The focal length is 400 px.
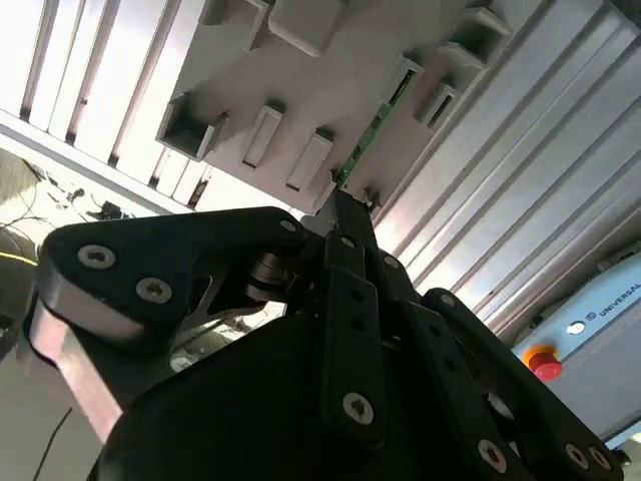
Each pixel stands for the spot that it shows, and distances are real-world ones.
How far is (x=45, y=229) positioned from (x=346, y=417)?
1.57 meters

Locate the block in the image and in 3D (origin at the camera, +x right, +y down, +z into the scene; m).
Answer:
(307, 22), at (-0.005, -0.096, 0.176)

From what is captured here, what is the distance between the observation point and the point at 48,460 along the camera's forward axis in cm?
128.5

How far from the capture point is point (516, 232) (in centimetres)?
39.0

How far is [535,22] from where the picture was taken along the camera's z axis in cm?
30.1

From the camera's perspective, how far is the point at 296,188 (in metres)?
0.35

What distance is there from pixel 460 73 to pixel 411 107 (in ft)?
0.15

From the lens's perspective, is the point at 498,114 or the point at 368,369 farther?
the point at 498,114

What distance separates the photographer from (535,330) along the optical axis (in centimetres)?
40.9

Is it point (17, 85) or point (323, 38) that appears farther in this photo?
point (17, 85)

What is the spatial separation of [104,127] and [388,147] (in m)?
0.25

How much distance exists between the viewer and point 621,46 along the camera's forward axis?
30.8cm

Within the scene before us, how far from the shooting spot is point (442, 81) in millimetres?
316

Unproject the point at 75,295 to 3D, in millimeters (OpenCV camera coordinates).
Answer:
(-42, 10, 68)

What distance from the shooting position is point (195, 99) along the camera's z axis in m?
0.33

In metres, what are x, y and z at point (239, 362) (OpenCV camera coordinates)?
(-0.015, 0.023, 0.073)

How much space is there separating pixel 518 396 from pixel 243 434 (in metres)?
0.07

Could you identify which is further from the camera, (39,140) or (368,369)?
(39,140)

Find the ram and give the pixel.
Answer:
(377, 130)
